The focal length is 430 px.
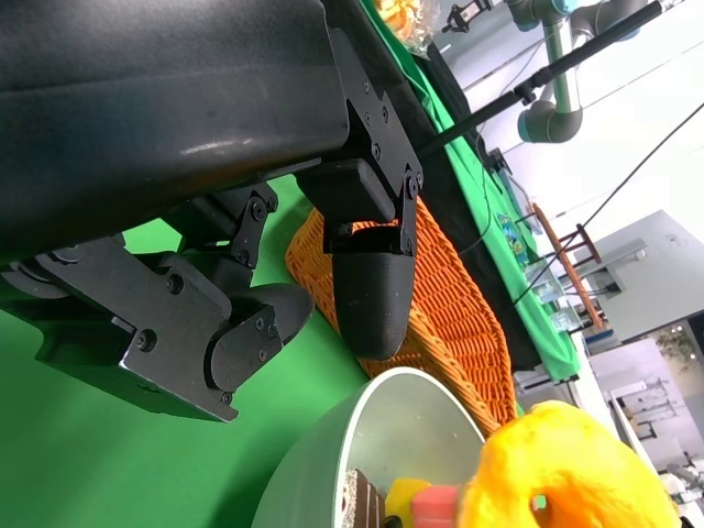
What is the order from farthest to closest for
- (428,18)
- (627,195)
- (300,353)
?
(627,195) > (428,18) > (300,353)

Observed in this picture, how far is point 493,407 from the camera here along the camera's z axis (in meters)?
0.439

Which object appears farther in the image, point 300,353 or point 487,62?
point 487,62

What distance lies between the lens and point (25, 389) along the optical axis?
0.566 feet

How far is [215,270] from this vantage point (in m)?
0.138

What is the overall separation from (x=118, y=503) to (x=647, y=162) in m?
2.198

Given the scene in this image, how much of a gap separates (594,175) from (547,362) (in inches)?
48.30

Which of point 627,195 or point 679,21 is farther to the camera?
point 627,195

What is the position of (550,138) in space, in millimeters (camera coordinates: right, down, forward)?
(638, -425, 1432)

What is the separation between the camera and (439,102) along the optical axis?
977mm

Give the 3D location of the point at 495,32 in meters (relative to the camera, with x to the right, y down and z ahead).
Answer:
(0.470, -0.806, 1.478)

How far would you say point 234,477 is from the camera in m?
0.233

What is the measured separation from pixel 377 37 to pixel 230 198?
749mm

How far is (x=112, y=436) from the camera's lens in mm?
192

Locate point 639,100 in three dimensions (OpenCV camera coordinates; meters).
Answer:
(1.160, -0.682, 1.762)

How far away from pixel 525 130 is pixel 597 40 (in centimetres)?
77.7

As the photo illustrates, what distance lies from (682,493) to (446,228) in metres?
2.503

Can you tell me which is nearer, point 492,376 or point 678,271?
point 492,376

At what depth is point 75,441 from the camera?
0.586 feet

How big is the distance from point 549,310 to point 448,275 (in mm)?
666

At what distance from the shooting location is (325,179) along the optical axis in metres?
0.135

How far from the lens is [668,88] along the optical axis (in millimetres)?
1727

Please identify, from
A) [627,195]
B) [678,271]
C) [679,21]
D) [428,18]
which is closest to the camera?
[428,18]
